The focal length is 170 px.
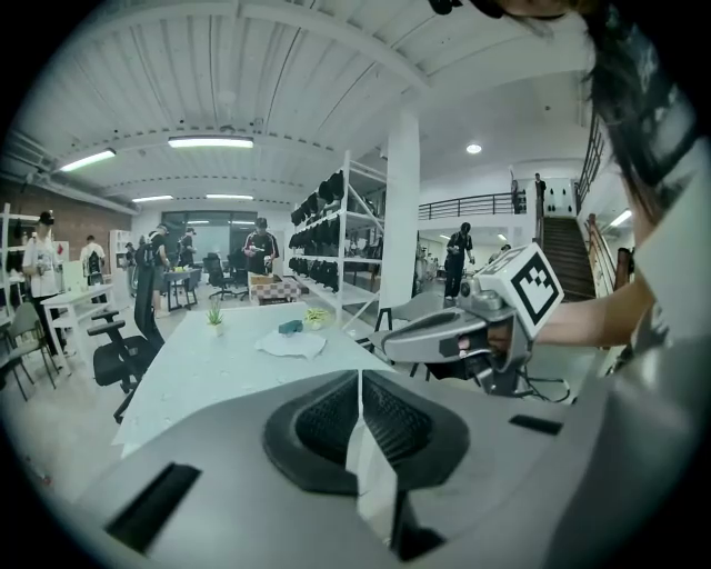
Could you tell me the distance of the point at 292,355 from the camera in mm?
454

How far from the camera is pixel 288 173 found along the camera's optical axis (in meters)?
3.313

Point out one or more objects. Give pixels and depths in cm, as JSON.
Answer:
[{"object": "paper", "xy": [291, 345], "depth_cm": 49.4}]

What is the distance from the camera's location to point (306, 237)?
2174 mm

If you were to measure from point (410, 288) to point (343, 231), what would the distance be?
2.796ft

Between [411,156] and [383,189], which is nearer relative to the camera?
[411,156]

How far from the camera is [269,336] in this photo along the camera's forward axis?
0.540 metres

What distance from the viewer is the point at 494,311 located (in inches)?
5.20

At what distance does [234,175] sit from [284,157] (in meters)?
1.504

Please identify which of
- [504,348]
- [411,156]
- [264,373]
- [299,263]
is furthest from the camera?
[299,263]

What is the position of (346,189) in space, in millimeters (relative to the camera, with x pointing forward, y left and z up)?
(1347, 97, 835)

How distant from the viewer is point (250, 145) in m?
1.626

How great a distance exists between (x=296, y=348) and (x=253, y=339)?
17.0 cm

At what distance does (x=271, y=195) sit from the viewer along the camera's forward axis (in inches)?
171.77

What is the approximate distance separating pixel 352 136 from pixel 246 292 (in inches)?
156.88

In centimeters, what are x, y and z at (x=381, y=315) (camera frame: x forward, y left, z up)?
(141.8, -21.1, -26.3)

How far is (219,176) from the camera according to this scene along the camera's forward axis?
2.855 meters

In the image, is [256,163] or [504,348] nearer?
[504,348]
